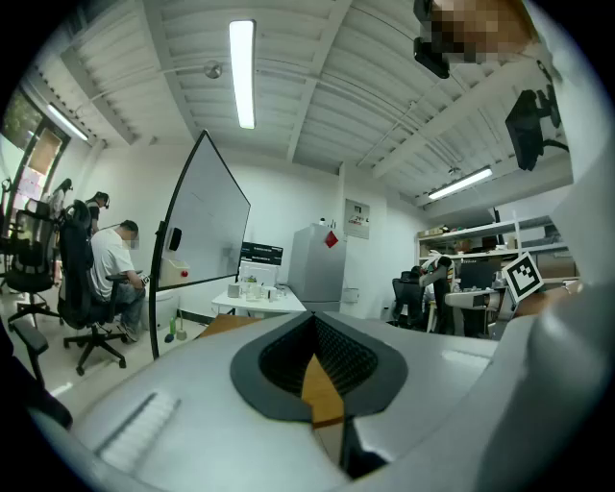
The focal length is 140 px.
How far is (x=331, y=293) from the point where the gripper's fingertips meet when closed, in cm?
156.2

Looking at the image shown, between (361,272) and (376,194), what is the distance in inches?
55.10

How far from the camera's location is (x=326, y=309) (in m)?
1.518

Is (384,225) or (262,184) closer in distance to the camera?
(262,184)

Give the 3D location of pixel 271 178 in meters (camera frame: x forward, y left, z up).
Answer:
(2.129, 0.576, 1.005)

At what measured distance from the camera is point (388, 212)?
8.688ft

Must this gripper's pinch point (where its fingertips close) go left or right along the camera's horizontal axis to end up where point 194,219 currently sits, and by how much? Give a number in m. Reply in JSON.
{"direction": "left", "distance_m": 0.670}

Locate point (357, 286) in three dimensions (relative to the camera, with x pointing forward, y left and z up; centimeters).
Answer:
(204.7, -74.3, -66.9)

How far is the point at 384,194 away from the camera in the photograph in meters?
2.445

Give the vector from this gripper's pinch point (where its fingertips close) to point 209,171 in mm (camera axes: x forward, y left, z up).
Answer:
(649, 636, 502)

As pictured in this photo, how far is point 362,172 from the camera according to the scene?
2.371 meters

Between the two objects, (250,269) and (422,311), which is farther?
(422,311)

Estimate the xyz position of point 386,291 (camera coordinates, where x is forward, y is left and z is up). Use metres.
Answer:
(2.380, -1.434, -0.906)

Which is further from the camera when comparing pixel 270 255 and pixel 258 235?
pixel 258 235

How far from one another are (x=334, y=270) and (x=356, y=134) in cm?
190.3

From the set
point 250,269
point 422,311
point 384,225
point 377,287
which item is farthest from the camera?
point 384,225

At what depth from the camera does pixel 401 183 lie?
2603mm

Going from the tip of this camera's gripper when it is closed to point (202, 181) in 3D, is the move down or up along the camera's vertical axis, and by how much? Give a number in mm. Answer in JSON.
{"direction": "up", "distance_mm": 420}

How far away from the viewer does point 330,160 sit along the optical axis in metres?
2.373

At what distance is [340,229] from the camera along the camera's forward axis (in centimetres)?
210.3

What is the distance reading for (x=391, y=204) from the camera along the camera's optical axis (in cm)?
271.2

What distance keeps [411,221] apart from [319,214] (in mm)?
2240

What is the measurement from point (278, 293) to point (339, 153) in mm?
2282

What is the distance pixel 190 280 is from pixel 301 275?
103.4cm

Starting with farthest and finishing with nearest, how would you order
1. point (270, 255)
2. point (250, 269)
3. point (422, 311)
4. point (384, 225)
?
1. point (384, 225)
2. point (422, 311)
3. point (270, 255)
4. point (250, 269)

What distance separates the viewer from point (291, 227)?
209.7 cm

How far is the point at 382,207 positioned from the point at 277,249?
6.798 feet
